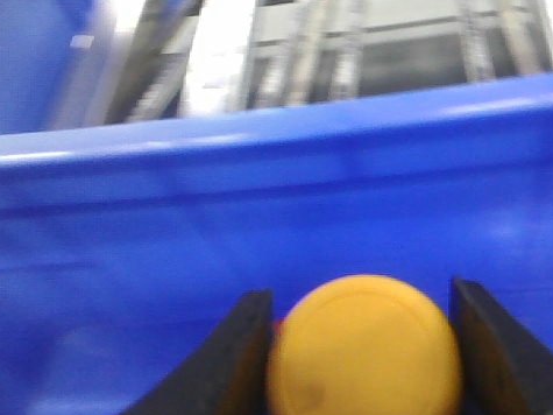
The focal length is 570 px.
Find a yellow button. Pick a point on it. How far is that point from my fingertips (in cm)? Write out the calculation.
Where the fingertips would meet: at (361, 328), depth ≈ 11.7 cm
Yellow button: at (366, 359), depth ≈ 9.5 cm
Ahead = object depth − fingertip depth = 9.5 − 11.7 = -2.2 cm
Right of the fingertips ≈ 0.1 cm
Down from the fingertips ≈ -0.1 cm
Total distance = √(ahead² + right² + down²) = √((-2.2)² + 0.1² + (-0.1)²) = 2.2 cm
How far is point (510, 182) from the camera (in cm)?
20.7
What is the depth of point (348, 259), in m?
0.256
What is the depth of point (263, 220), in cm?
22.8
